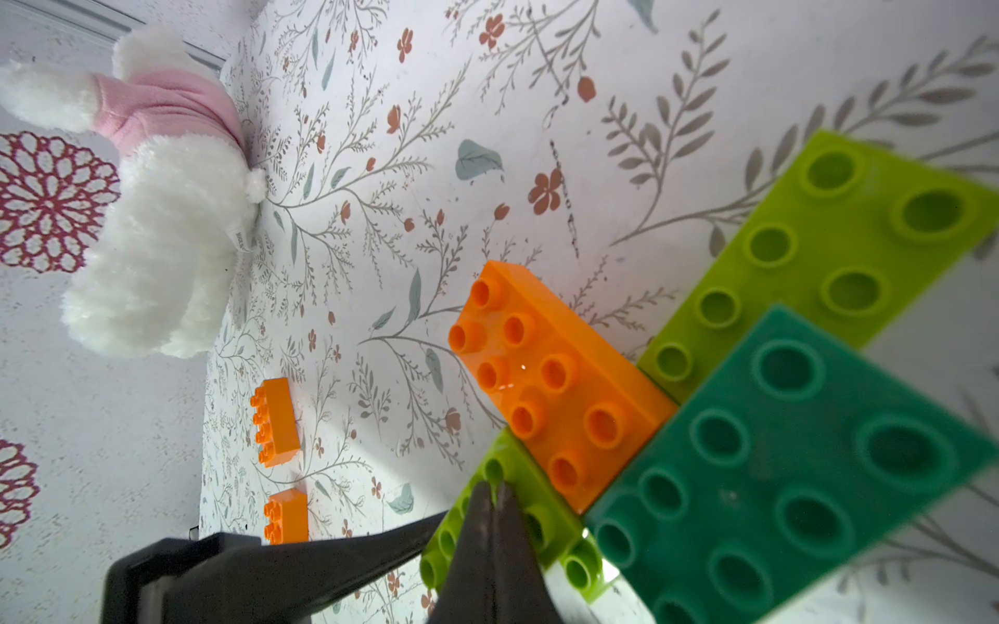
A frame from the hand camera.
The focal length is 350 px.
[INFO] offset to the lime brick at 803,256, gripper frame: right by 2 inches; up by 3 inches; back by 0 inches
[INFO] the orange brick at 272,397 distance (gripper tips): 11 inches
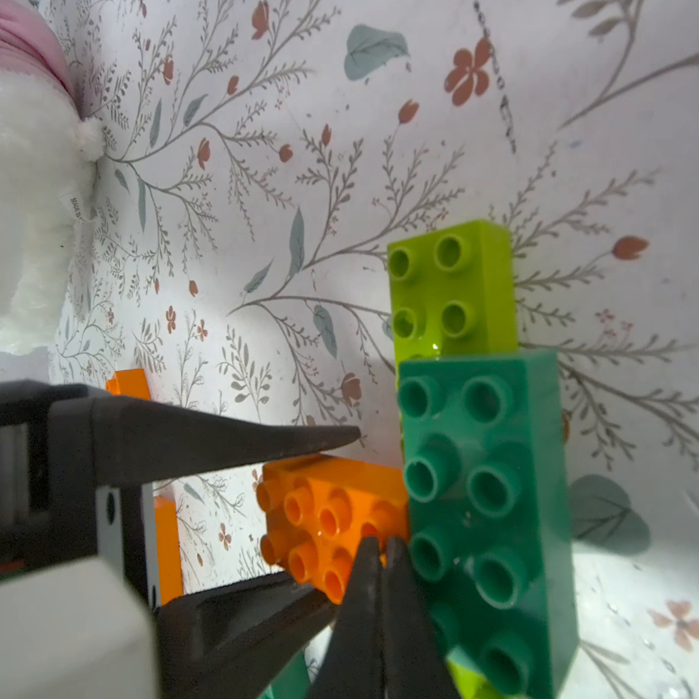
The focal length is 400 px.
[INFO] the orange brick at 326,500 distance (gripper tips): 1 inch
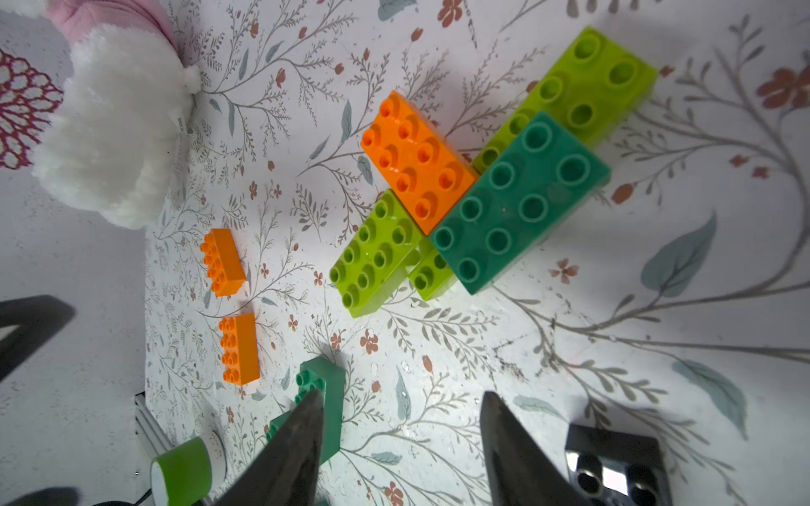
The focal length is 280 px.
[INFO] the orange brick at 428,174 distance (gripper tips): 4 inches
